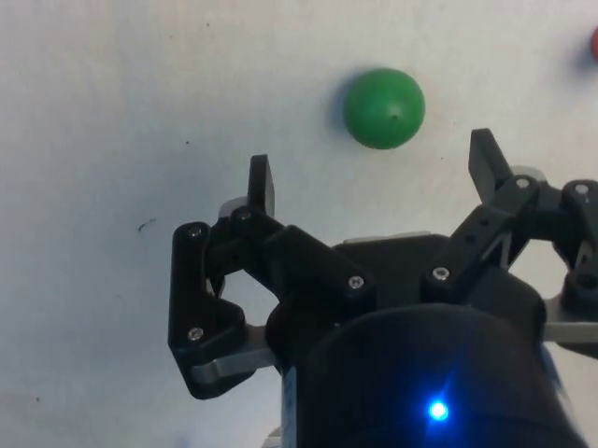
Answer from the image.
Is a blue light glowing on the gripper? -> Yes, a bright blue light is glowing on the black body of the gripper.
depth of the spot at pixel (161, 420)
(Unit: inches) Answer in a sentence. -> It's about 20.1 inches away.
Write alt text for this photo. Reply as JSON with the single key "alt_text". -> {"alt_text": "A black robotic gripper with open fingers above a pale surface, seen from its own camera"}
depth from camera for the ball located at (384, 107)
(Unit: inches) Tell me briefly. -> 11.7 inches from the camera.
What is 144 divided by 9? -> It is 16.
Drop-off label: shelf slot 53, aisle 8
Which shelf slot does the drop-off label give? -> The label gives shelf slot 53.
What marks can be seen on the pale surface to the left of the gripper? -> The pale surface has a few small dark specks and a short dark scuff.
